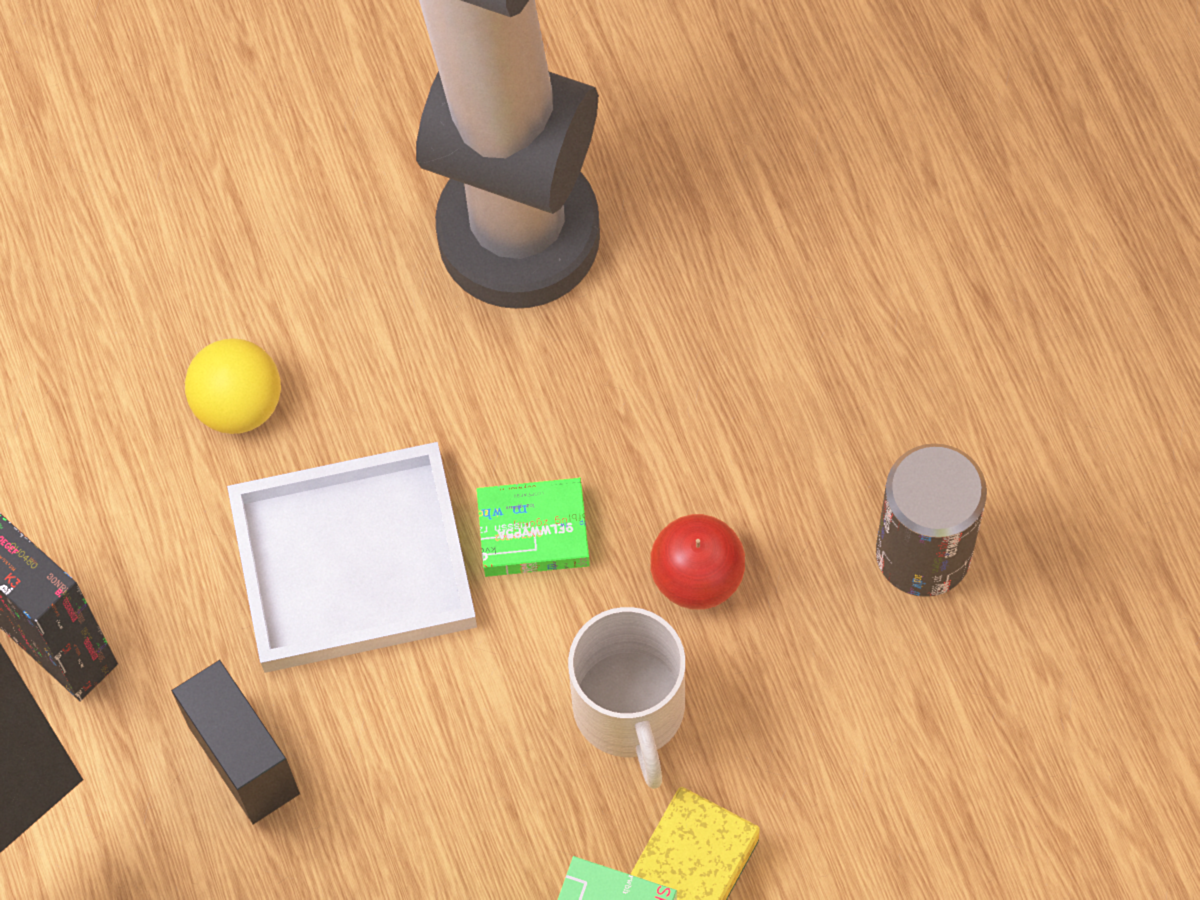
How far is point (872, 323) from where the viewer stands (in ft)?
7.289

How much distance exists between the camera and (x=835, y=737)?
210.4 cm

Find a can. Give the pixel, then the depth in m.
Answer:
[930, 519], 2.032 m

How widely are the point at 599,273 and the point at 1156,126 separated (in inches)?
16.62

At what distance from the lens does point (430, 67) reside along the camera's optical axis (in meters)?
2.311

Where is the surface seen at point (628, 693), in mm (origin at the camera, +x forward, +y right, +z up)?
(2115, 19, -165)

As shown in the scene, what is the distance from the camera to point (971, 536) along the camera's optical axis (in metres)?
2.060

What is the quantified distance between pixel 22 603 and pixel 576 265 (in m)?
0.476

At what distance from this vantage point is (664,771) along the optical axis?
6.881 feet

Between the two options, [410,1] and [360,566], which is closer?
[360,566]

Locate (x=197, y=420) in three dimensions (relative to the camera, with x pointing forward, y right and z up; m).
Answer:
(2.205, -0.284, 0.021)

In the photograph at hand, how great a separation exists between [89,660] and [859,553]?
0.529 metres

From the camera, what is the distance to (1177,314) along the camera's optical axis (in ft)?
7.280

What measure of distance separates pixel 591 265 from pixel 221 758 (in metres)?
0.463

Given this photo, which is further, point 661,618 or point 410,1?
point 410,1

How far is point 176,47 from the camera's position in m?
2.322

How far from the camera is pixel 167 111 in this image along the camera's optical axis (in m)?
2.301

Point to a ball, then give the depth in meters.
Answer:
[232,386], 2.145 meters

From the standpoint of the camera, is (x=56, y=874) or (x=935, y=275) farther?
(x=935, y=275)
